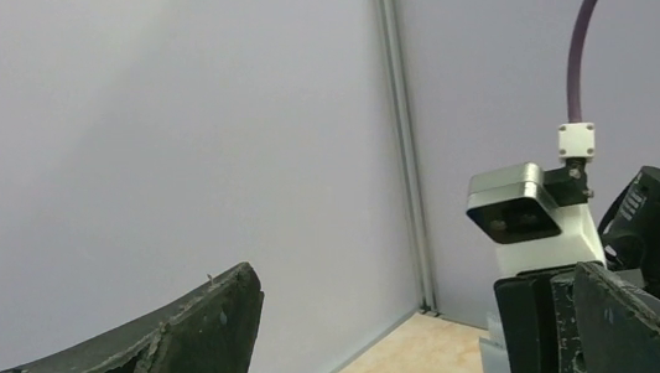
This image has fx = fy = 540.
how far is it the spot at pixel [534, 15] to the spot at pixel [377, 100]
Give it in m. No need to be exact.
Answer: Approx. 0.30 meters
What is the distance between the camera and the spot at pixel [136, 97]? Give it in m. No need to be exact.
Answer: Approx. 0.66 meters
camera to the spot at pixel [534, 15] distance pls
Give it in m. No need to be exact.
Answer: Approx. 0.75 meters
